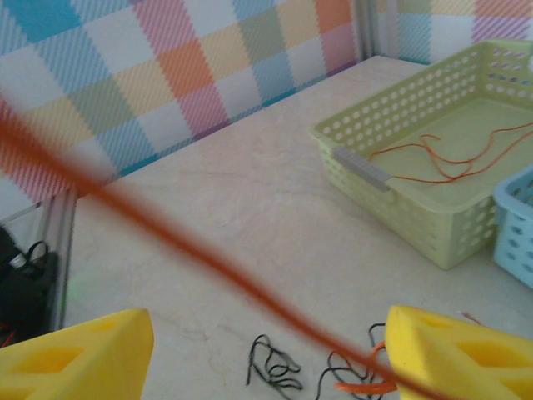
Which way must you shift to be aligned with the yellow-green basket near (416, 226): left or right?
=> right
